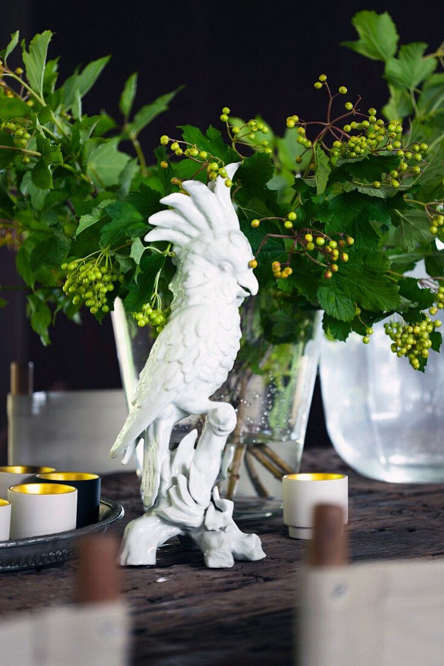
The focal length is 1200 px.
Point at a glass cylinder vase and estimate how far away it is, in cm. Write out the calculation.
Position in the image: (254, 401)
Endpoints: (118, 301), (298, 468)
Size in the image = √((298 - 118)² + (468 - 301)²) = 246 px
Physical size ≈ 27.3 cm
Distance = focal length × physical size / size in the image = 1200 × 27.3 / 246 = 133.2 cm
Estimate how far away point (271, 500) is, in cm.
133.2
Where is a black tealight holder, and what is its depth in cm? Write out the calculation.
Position in the image: (83, 493)
Endpoints: (51, 471), (98, 511)
Size in the image = √((98 - 51)² + (511 - 471)²) = 62 px
Physical size ≈ 5.9 cm
Distance = focal length × physical size / size in the image = 1200 × 5.9 / 62 = 114.2 cm
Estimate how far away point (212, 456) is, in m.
1.097
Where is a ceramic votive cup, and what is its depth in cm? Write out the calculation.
Position in the image: (42, 510)
Endpoints: (11, 514), (77, 503)
Size in the image = √((77 - 11)² + (514 - 503)²) = 67 px
Physical size ≈ 6.0 cm
Distance = focal length × physical size / size in the image = 1200 × 6.0 / 67 = 107.5 cm
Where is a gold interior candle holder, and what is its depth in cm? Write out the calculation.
Position in the image: (42, 488)
Endpoints: (9, 488), (75, 488)
Size in the image = 75 - 9 = 66 px
Physical size ≈ 6.3 cm
Distance = focal length × physical size / size in the image = 1200 × 6.3 / 66 = 114.5 cm
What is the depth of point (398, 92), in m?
1.456
